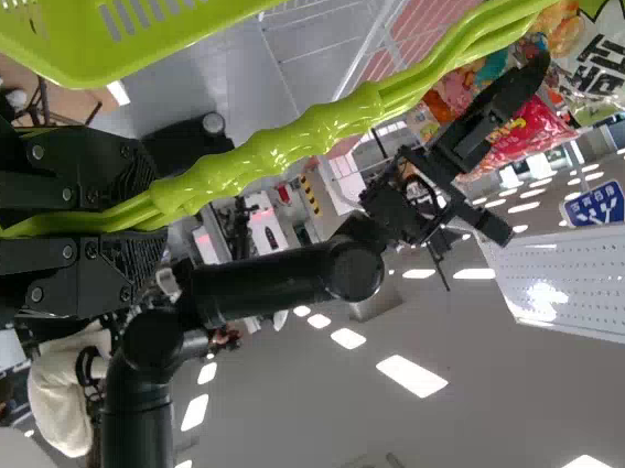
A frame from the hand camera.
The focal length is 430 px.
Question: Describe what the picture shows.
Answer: A tilted view of a black robot arm near a bright green basket, its handles, colourful packaged goods and a white pegboard panel, under a ceiling with bright lights.

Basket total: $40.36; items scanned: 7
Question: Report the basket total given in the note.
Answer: The basket total is $40.36.

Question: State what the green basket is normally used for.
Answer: It is normally used for holding and carrying items while shopping.

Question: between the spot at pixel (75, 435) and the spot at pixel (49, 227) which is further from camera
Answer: the spot at pixel (75, 435)

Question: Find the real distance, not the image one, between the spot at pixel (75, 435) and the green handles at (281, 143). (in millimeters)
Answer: 2148 millimeters

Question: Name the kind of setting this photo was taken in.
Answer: An indoor space with store-style shelving

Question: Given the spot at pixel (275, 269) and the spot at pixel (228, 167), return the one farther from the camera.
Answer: the spot at pixel (275, 269)

